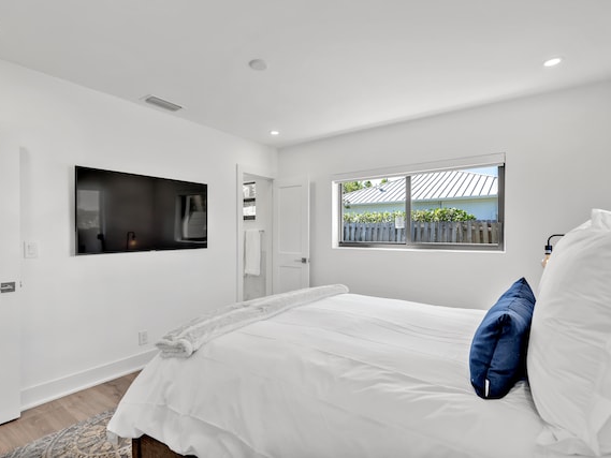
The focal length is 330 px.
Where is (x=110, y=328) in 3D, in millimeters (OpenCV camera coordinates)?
(-1739, 888, 2901)

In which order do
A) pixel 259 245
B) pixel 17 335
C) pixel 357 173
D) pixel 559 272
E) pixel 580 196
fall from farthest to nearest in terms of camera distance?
pixel 259 245 → pixel 357 173 → pixel 580 196 → pixel 17 335 → pixel 559 272

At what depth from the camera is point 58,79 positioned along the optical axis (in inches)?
102

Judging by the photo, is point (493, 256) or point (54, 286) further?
point (493, 256)

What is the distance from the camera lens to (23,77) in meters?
2.41

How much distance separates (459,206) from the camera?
3.54 meters

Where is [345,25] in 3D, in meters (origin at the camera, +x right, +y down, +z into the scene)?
(0.23, -1.21, 1.95)

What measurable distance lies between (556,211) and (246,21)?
289 cm

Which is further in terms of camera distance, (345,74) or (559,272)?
(345,74)

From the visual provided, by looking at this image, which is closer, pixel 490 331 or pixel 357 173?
pixel 490 331

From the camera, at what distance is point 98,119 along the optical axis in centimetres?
282

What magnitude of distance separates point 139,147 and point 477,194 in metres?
3.41

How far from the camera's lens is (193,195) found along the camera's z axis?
3.58 metres

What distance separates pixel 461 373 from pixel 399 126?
3.02m

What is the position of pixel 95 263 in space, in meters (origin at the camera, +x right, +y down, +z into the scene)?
(-1.81, 0.30, 2.80)

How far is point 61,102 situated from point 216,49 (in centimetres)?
143

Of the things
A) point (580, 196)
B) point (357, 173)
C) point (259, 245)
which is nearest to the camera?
point (580, 196)

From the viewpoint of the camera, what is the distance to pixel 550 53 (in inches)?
89.3

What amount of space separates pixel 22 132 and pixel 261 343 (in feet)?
7.93

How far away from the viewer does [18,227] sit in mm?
2285

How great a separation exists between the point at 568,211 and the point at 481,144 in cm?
94

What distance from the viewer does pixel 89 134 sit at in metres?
2.77

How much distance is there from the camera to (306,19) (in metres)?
1.90
